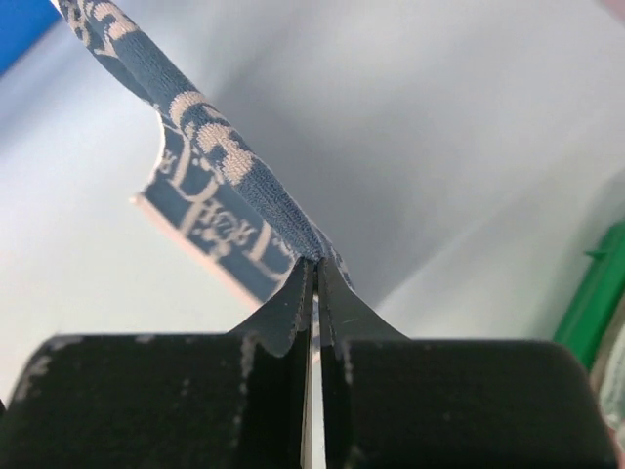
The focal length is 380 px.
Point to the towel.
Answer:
[210, 147]

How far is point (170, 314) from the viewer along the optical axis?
15.08 inches

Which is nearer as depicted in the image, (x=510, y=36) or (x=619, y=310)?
(x=619, y=310)

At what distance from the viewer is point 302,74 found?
1.312 ft

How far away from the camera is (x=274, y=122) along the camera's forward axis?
39.7 cm

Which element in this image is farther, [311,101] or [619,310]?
[311,101]

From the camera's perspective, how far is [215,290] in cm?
37.9

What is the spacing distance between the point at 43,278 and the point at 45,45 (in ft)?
0.880

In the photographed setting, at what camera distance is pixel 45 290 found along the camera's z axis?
16.12 inches

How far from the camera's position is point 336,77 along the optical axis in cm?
39.4

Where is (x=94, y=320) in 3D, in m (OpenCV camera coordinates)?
(-0.234, 0.103, 0.396)

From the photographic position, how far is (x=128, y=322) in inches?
15.32

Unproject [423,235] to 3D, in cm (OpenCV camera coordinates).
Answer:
(10.3, 1.0, 35.6)

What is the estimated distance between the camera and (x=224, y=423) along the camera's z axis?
0.038m

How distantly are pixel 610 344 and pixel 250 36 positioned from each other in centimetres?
43.3

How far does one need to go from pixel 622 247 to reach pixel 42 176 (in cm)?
57.1

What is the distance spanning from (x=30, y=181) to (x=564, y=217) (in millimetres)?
566
